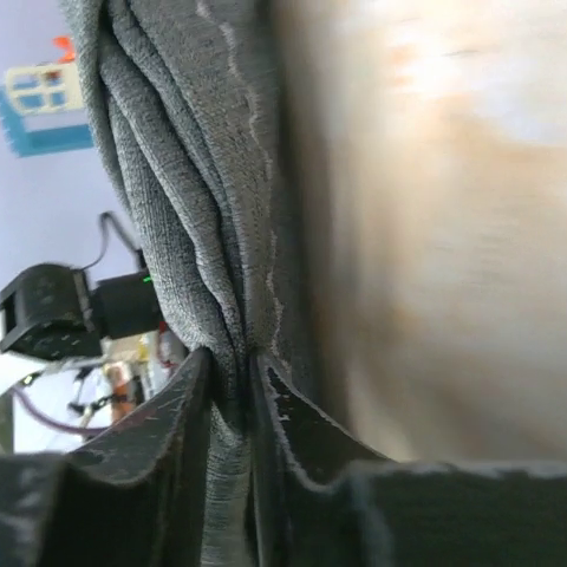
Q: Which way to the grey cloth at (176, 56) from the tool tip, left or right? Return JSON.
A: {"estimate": "left"}
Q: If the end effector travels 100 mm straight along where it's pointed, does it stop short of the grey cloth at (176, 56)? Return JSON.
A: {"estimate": false}
